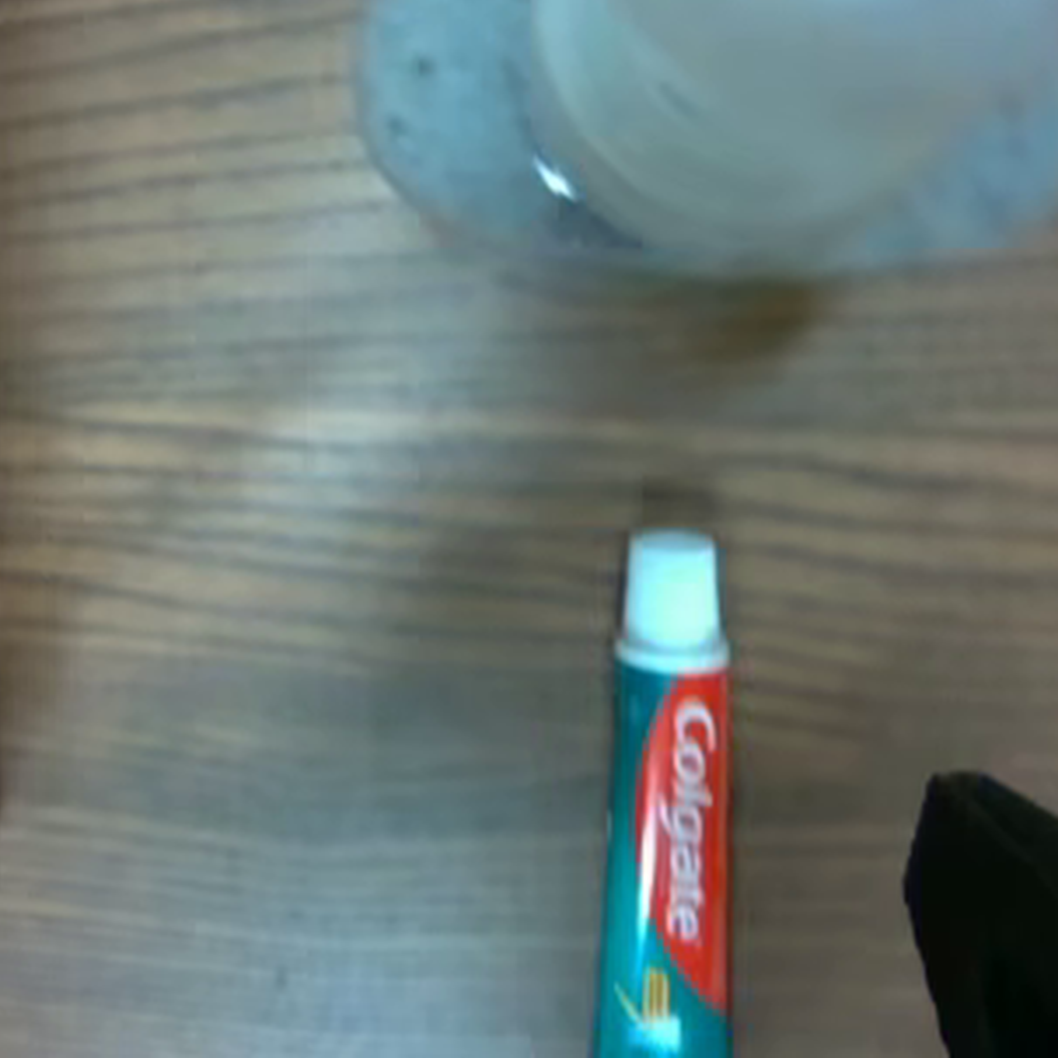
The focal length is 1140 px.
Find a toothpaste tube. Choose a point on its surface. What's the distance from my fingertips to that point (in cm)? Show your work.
Where the fingertips would meet: at (406, 841), depth ≈ 9.5 cm
Toothpaste tube: at (675, 815), depth ≈ 21.0 cm
Ahead = object depth − fingertip depth = 21.0 − 9.5 = 11.5 cm
Right of the fingertips ≈ 5.0 cm
Down from the fingertips ≈ 3.8 cm
Straight-line distance = √(ahead² + right² + down²) = √(11.5² + 5.0² + 3.8²) = 13.1 cm
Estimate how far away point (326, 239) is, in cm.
22.9
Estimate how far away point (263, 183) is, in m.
0.23
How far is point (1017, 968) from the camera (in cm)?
7.9
